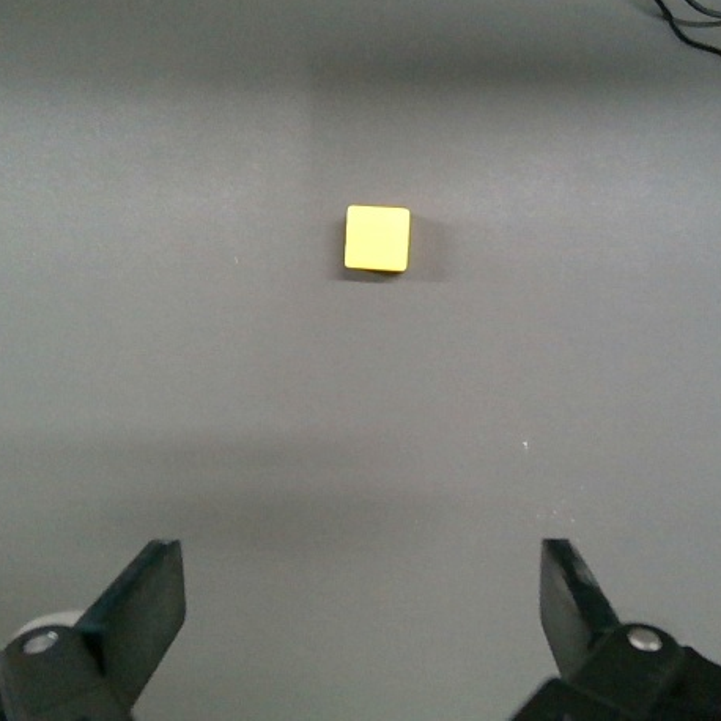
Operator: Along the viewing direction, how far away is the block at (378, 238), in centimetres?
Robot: Roughly 49.2 centimetres.
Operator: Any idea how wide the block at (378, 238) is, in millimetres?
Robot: Roughly 49 millimetres.
